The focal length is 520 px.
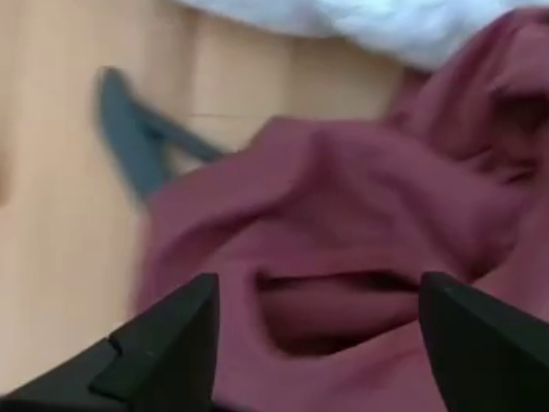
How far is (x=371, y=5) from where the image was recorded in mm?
177

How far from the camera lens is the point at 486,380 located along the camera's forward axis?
8.0cm

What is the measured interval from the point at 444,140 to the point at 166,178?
4.83 inches

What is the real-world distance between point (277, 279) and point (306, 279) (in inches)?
0.41

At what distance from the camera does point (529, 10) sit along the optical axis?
0.540ft

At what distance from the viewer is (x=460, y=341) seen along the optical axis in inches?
3.44

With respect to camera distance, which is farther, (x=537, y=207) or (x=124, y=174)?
(x=124, y=174)

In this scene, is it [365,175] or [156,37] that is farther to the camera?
[156,37]

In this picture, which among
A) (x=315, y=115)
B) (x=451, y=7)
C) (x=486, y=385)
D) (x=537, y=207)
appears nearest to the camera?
(x=486, y=385)

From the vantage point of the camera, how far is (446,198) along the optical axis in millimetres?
161

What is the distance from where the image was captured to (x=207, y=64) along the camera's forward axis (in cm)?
24.2

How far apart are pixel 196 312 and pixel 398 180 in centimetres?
9.8

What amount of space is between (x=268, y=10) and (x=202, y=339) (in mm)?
147

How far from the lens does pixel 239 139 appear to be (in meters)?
0.24

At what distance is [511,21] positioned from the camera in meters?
0.17

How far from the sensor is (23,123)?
0.846ft

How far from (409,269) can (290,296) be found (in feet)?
0.13

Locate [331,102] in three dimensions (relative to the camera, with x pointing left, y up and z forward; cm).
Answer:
(-2.6, 4.6, 23.2)

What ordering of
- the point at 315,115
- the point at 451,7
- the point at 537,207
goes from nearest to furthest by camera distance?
the point at 537,207, the point at 451,7, the point at 315,115

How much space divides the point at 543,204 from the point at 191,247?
11.3 centimetres

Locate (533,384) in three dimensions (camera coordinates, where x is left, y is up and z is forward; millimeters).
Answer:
(-34, -23, 68)

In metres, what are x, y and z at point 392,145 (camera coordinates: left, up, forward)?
(-0.037, 0.019, 0.163)

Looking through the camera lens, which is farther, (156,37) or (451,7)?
(156,37)
